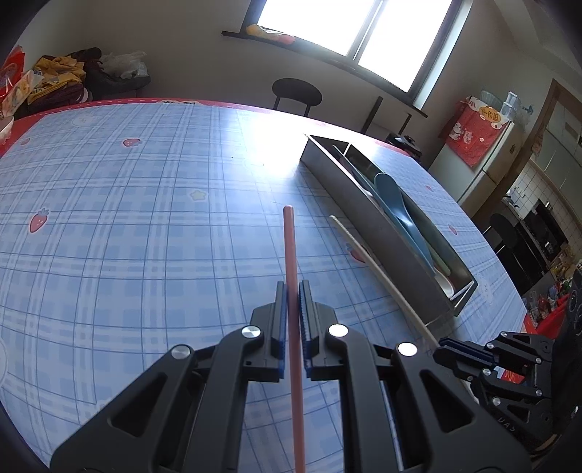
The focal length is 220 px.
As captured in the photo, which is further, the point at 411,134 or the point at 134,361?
the point at 411,134

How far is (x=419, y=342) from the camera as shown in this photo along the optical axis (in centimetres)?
16.1

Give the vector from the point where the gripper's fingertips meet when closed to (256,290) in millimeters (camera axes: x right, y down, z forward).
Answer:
(-24, 5, 21)

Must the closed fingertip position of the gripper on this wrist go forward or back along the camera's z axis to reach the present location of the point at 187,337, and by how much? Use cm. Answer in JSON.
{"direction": "back", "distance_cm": 1.8}

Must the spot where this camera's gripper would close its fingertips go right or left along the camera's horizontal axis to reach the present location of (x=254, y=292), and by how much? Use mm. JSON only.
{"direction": "left", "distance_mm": 25}

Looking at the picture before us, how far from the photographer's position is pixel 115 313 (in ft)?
0.331

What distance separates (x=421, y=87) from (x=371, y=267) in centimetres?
191.2

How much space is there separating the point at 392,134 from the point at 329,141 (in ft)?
4.009

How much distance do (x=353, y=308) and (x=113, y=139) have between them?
0.346 m

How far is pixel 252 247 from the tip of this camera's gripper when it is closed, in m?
0.060

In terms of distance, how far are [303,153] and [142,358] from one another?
30.0 cm

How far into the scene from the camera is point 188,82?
83.3 cm

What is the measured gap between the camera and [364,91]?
1.159 m

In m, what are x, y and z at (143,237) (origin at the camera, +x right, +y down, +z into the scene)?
(-0.113, 0.003, 0.145)

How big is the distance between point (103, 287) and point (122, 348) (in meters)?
0.044

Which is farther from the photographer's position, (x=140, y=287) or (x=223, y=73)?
(x=223, y=73)

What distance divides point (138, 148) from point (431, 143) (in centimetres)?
215.2

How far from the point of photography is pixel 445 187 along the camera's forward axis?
1522mm

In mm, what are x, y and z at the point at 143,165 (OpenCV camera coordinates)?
(-161, -74, 198)

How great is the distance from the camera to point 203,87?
2.905 feet

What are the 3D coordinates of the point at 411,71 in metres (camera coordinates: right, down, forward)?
(0.940, -1.264, 1.211)

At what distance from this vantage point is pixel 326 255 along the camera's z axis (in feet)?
0.654

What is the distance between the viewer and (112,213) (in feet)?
0.477

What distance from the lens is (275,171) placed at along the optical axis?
26.9 centimetres

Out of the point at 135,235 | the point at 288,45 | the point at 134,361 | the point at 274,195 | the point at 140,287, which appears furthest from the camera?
the point at 288,45

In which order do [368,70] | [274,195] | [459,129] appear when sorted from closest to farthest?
[274,195] → [368,70] → [459,129]

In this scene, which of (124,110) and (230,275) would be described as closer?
(230,275)
